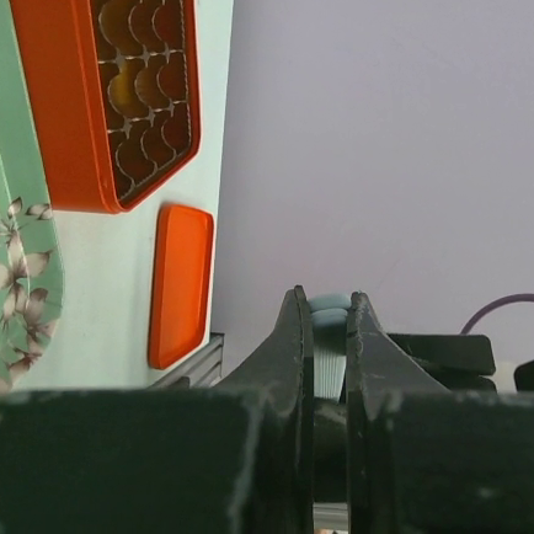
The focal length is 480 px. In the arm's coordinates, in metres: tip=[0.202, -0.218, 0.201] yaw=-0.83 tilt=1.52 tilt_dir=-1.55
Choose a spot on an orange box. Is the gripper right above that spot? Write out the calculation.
Orange box: at (102, 10)
Spot straight below the gripper: left of the picture
Gap right in the picture ~ 0.147 m
Gap up in the picture ~ -0.148 m
Picture right, in the arm's axes = (cos(yaw), sin(yaw)) = (cos(-0.83), sin(-0.83)) = (0.675, -0.738)
Picture up, in the arm's axes = (-sin(yaw), cos(yaw)) = (0.738, 0.675)
Move = gap right * picture right + gap up * picture up = 0.147 * (0.675, -0.738) + (-0.148) * (0.738, 0.675) = (-0.010, -0.208) m
Target = tip + move = (0.202, -0.218) + (-0.010, -0.208) = (0.192, -0.426) m
Distance to move = sqrt((-0.010)**2 + (-0.208)**2) = 0.208 m
Lined up (within 0.02 m)? 0.208 >= 0.02, so no
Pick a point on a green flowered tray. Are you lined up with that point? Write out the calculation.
Green flowered tray: at (1, 272)
Spot straight below the gripper: left of the picture
Gap right in the picture ~ -0.015 m, ignoring height (the point only appears right of the landing spot because of the viewpoint)
Gap up in the picture ~ -0.126 m
Picture right, in the arm's axes = (cos(yaw), sin(yaw)) = (cos(-0.83), sin(-0.83)) = (0.675, -0.738)
Picture up, in the arm's axes = (-sin(yaw), cos(yaw)) = (0.738, 0.675)
Move = gap right * picture right + gap up * picture up = -0.015 * (0.675, -0.738) + (-0.126) * (0.738, 0.675) = (-0.103, -0.074) m
Target = tip + move = (0.202, -0.218) + (-0.103, -0.074) = (0.099, -0.292) m
Distance to move = sqrt((-0.103)**2 + (-0.074)**2) = 0.127 m
Lined up (within 0.02 m)? 0.127 >= 0.02, so no
